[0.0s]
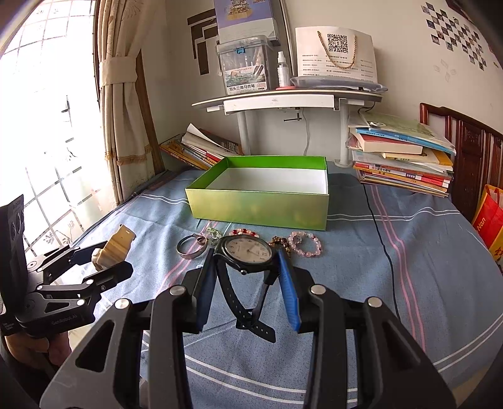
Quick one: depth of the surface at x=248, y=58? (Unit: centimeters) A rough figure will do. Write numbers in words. Forty-three centimetres
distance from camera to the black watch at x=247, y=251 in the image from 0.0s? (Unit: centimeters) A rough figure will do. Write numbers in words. Eleven centimetres
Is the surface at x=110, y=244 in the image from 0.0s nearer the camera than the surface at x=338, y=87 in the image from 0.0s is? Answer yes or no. Yes
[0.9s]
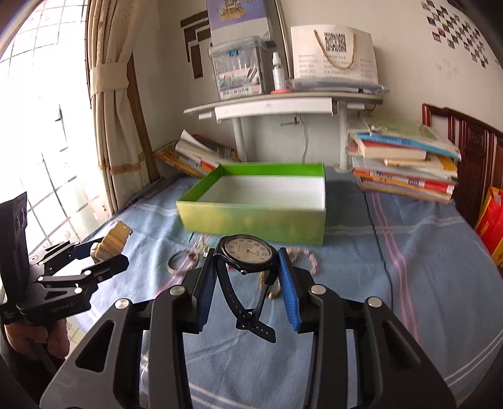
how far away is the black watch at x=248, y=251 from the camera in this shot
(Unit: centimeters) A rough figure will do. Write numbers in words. Eleven centimetres
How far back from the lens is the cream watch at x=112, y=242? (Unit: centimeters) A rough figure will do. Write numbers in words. Sixteen centimetres
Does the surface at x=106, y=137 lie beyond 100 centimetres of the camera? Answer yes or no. No
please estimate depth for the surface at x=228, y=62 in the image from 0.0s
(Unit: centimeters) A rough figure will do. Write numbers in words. Forty-five centimetres
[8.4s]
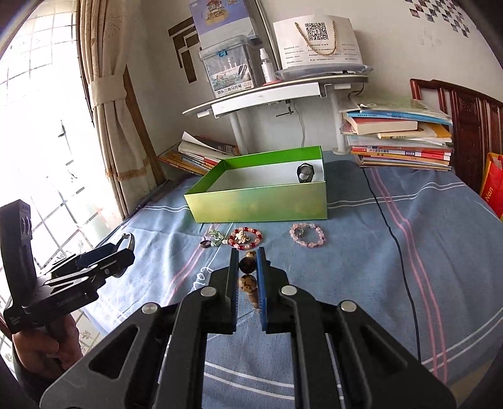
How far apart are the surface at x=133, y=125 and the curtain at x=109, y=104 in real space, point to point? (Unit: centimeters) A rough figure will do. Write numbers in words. Twelve centimetres
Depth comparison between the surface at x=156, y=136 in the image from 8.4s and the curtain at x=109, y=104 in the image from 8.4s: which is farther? The surface at x=156, y=136 in the image from 8.4s
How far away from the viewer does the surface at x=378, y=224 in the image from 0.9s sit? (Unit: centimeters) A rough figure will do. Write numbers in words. Thirty-two centimetres
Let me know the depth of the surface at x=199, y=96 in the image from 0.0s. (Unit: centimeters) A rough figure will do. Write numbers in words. Sixty-eight centimetres
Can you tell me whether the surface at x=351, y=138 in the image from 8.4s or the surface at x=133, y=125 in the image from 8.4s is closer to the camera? The surface at x=351, y=138 in the image from 8.4s
